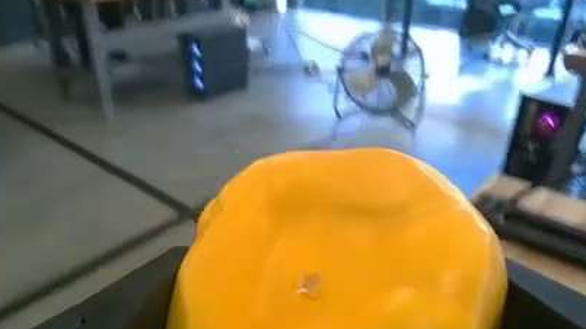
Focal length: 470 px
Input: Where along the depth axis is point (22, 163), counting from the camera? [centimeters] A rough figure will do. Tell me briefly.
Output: It's 268 centimetres away.
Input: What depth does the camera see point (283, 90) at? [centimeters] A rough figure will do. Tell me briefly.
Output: Point (283, 90) sits about 386 centimetres away.
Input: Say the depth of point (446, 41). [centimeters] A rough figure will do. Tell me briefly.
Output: Point (446, 41) sits about 456 centimetres away.
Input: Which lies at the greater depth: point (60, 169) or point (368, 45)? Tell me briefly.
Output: That would be point (368, 45).
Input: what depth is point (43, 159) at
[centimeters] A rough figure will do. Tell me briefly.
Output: I'd say 274 centimetres.
